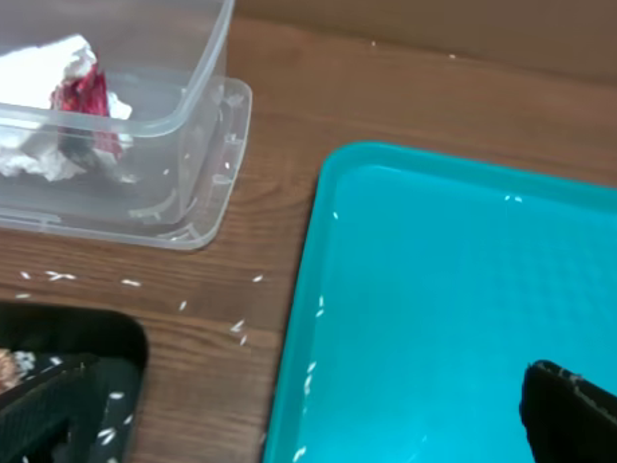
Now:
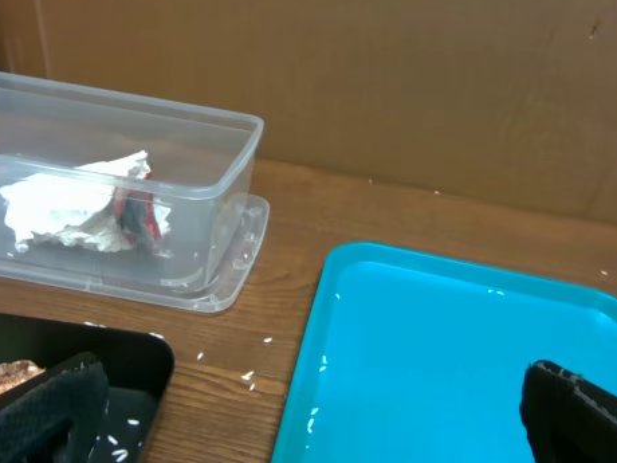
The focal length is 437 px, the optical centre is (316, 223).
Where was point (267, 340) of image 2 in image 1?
[257, 278]
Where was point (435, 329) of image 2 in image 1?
[444, 251]
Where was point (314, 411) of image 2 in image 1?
[311, 367]
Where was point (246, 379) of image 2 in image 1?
[235, 331]
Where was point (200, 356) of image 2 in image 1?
[183, 305]
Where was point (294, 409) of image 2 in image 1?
[290, 369]
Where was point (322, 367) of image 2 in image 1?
[319, 312]
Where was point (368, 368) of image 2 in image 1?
[369, 307]
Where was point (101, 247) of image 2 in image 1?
[50, 176]
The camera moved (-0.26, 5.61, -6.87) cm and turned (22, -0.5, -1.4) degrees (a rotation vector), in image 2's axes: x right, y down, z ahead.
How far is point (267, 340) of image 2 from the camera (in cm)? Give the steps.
Same point in image 1: (257, 278)
Lens distortion: small
Corrected for the turn = (257, 278) rotated by (-22, 0.5, 1.4) degrees = (249, 465)
Parallax in y = 465 − 340 = 125 px
Pixels from centre = 465 − 223 = 242 px
Depth = (focal length × move down − pixels from centre × move ahead) / parallax = (437 × 5.61 − 242 × (-6.87)) / 125 = (2451.57 − (-1662.54)) / 125 = 4114.11 / 125 = 32.9 cm
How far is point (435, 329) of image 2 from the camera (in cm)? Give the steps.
Same point in image 1: (444, 251)
Lens distortion: small
Corrected for the turn = (444, 251) rotated by (-22, 0.5, 1.4) degrees = (459, 437)
Parallax in y = 437 − 329 = 108 px
Pixels from centre = 437 − 223 = 214 px
Depth = (focal length × move down − pixels from centre × move ahead) / parallax = (437 × 5.61 − 214 × (-6.87)) / 108 = (2451.57 − (-1470.18)) / 108 = 3921.75 / 108 = 36.3 cm
